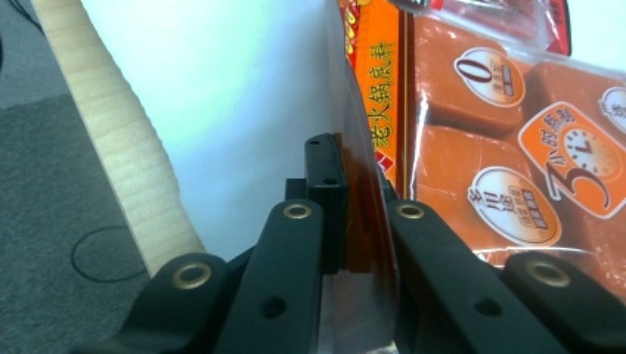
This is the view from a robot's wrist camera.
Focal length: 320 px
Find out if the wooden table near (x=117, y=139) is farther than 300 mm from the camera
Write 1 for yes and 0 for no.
0

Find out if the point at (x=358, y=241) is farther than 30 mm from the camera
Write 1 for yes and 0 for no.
1

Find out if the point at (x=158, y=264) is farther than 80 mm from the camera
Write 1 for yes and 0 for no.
1

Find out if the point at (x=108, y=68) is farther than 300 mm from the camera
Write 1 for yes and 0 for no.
0

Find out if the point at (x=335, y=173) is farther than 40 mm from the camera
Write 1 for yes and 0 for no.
1

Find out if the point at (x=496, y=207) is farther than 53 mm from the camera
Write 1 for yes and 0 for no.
1

